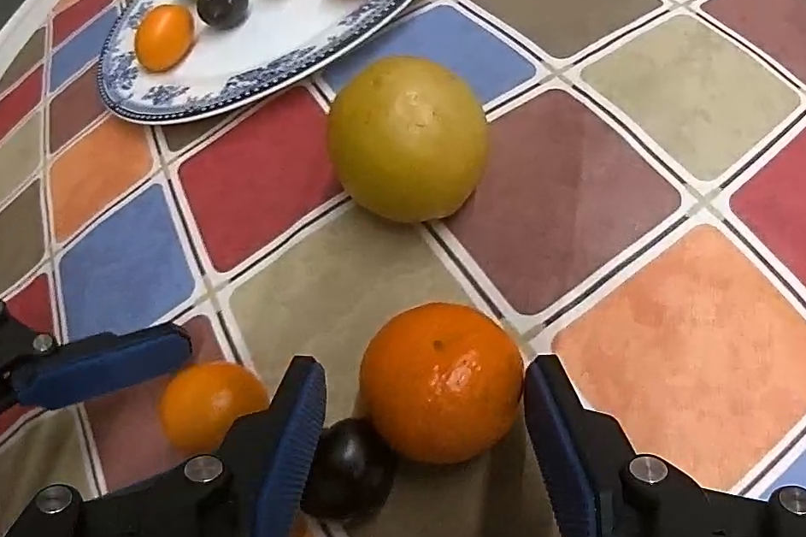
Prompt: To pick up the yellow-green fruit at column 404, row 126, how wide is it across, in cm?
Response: Maybe 4.9 centimeters.

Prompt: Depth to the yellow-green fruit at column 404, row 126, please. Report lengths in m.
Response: The yellow-green fruit at column 404, row 126 sits about 0.142 meters away.

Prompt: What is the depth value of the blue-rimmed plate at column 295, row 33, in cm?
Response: 23.8 centimeters from the camera.

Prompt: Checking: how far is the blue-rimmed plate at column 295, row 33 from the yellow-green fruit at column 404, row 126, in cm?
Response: About 13.0 centimeters.

